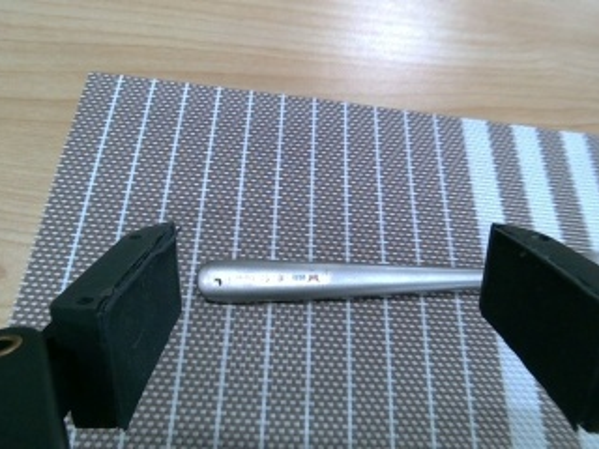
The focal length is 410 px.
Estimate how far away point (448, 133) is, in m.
0.169
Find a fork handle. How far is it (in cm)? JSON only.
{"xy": [233, 281], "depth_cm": 12.8}
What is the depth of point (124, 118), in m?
0.153
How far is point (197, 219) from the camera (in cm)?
14.0
